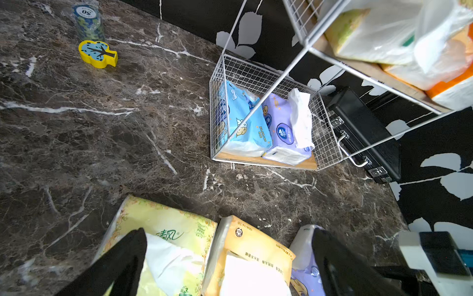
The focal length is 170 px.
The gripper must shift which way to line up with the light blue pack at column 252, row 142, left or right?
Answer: Confirmed: right.
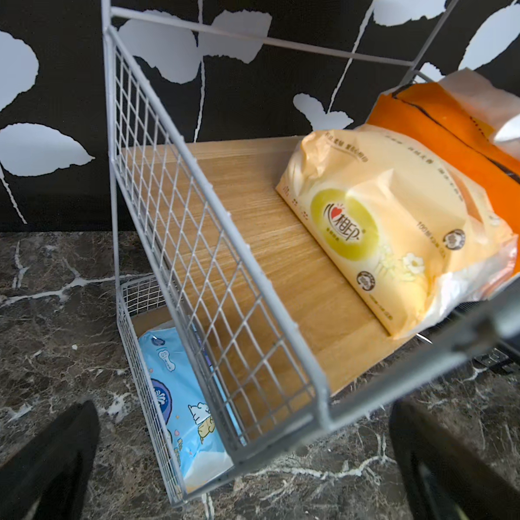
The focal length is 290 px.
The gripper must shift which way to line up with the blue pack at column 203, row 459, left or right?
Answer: Confirmed: left.
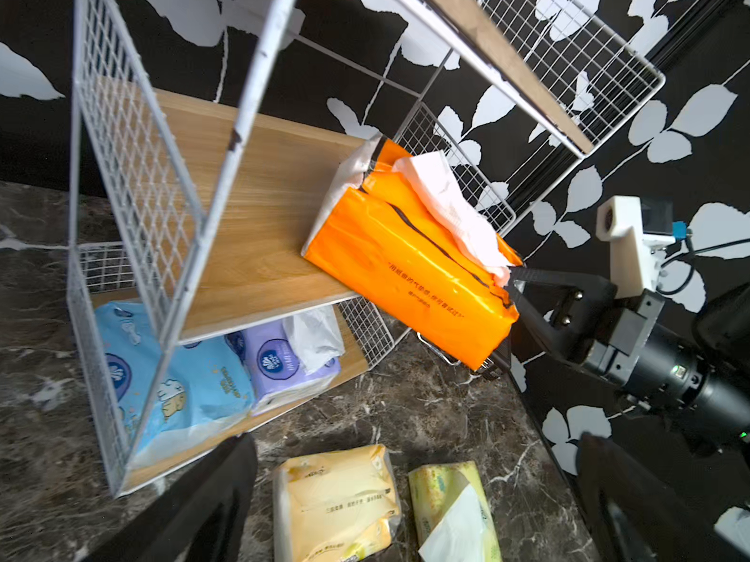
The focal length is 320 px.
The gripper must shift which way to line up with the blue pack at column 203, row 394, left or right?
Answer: Confirmed: left.
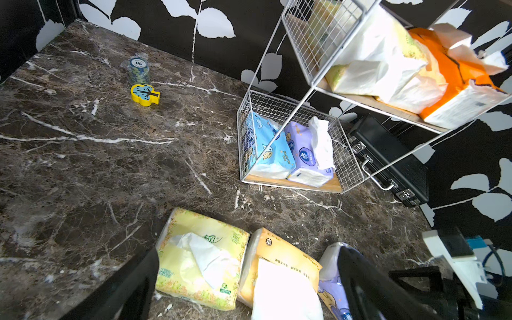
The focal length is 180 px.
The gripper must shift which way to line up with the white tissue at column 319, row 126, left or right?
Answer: Confirmed: right.
